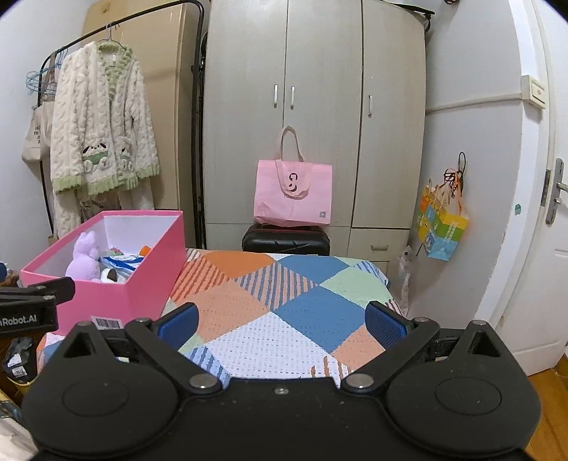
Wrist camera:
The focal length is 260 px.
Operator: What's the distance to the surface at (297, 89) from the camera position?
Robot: Approx. 1010 mm.
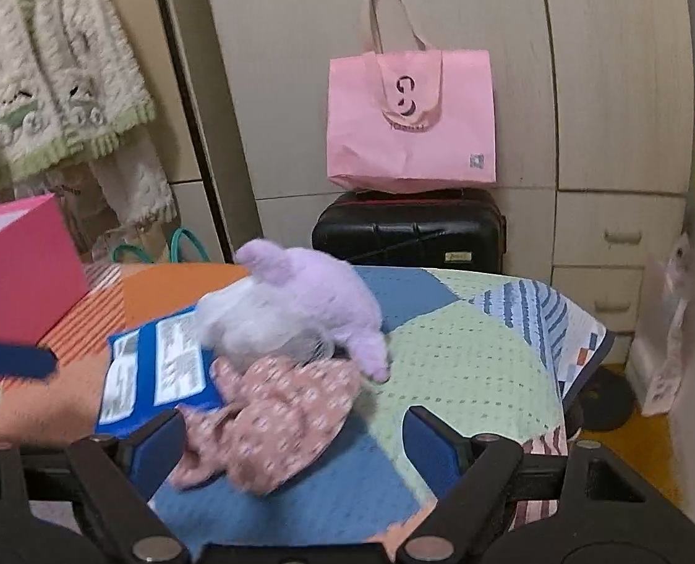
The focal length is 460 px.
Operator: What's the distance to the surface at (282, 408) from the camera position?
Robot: Approx. 205 mm.
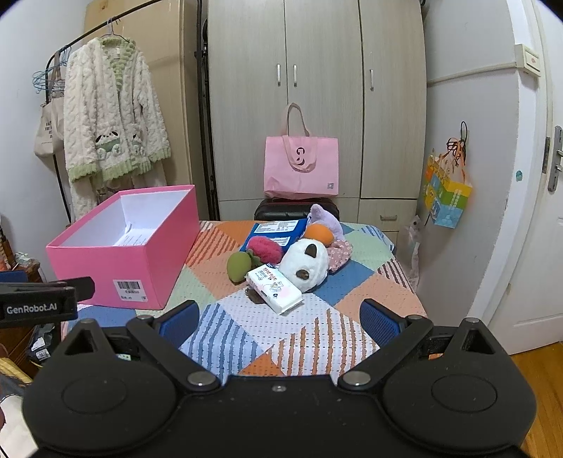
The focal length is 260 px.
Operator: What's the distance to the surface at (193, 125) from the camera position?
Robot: Approx. 1264 mm.
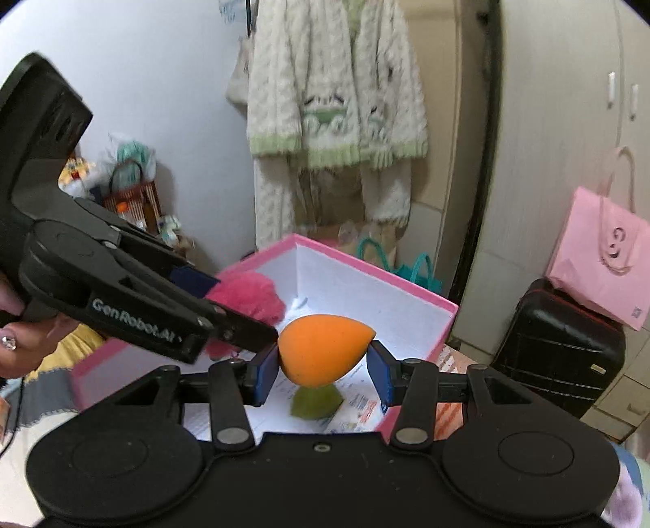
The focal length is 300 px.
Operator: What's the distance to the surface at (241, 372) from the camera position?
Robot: Approx. 100 mm.
